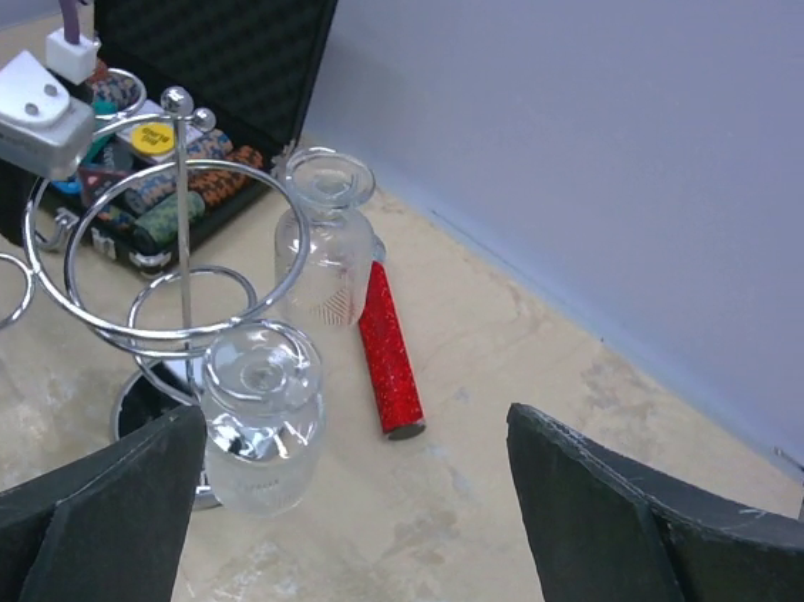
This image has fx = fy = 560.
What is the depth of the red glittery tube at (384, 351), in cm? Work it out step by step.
True size ≈ 3.8 cm
Endpoints: (366, 356), (404, 346)
Size in pixels = √((404 - 366)² + (356 - 346)²) = 39 px
Depth = focal length × true size / size in pixels = 560 × 3.8 / 39 = 54.6 cm
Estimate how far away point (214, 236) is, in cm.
60.8
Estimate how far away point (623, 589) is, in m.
0.084
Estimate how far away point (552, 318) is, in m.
0.644
